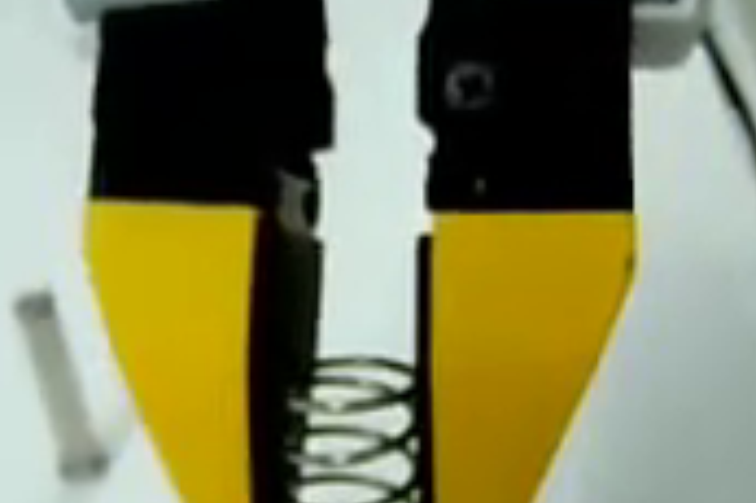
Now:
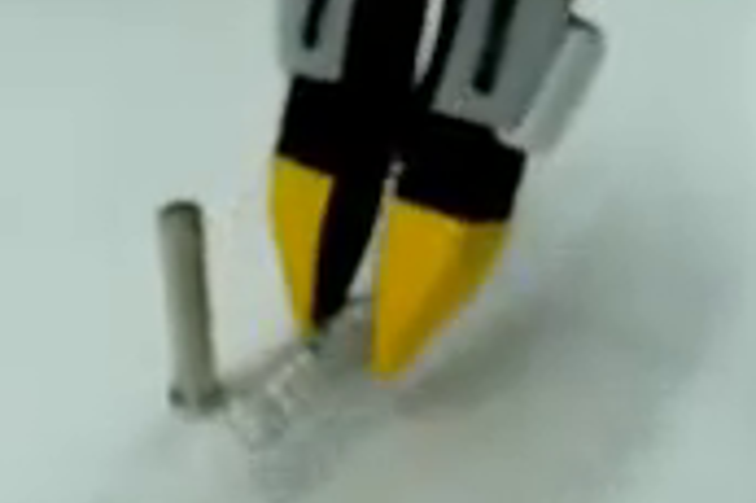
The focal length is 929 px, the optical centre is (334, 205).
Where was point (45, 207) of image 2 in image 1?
out of view
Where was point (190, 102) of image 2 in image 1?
out of view
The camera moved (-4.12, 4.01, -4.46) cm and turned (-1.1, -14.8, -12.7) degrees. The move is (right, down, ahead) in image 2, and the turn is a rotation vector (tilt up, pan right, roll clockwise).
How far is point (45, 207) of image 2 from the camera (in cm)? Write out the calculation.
Match in image 1: out of view, so can't triangulate
Depth by eye ≈ 35.9 cm
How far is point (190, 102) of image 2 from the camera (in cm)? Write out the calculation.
Match in image 1: out of view, so can't triangulate
Depth by eye ≈ 46.8 cm
